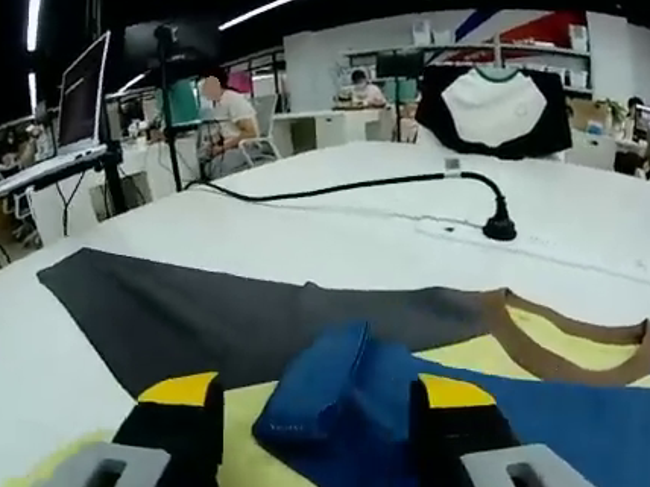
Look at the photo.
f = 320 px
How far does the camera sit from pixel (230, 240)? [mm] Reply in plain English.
Pixel (230, 240) lies at roughly 337 mm from the camera.
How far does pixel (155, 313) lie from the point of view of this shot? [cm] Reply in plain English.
Looking through the camera, pixel (155, 313) is about 21.7 cm away.
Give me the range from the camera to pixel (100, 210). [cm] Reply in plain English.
In camera coordinates, pixel (100, 210) has a depth of 177.1 cm.
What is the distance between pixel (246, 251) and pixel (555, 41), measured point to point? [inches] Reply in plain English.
The distance of pixel (246, 251) from pixel (555, 41) is about 204.8 in.
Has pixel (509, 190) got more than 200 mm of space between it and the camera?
yes
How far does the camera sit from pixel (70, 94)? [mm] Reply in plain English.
Seen from the camera, pixel (70, 94) lies at a depth of 552 mm.
